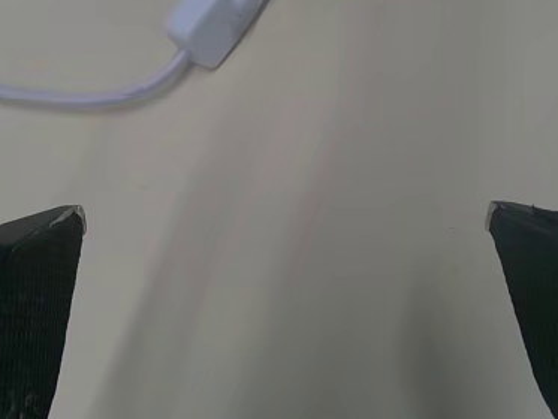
Looking at this photo, what's the depth of the switch at [223, 3]?
Maybe 19.5 centimetres.
distance from camera to pixel [346, 247]?
It's 17.9 centimetres away.
depth of pixel [169, 312]
Looks like 18.3 centimetres.
Camera-to-pixel [202, 189] range?
I'd say 19.6 centimetres.
How far does pixel [373, 292] lie from the point of view of this shot?
17.2 centimetres or so.
From this vantage point, how far off is pixel [193, 163]?
Around 20.0 centimetres.
Between pixel [202, 189] and the switch at [223, 3], how far is it?
It comes to 6.3 centimetres.
